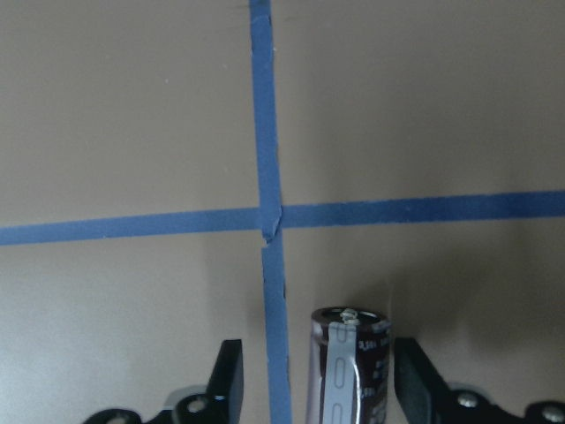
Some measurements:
Q1. Does the spot at (52, 172) appear deeper in the image than the spot at (527, 268)? True or false?
A1. true

Q2. Does the spot at (161, 328) appear deeper in the image than the spot at (447, 242)? True or false?
A2. true

Q3. Does the spot at (317, 88) appear deeper in the image than the spot at (378, 404)? True or false?
A3. true

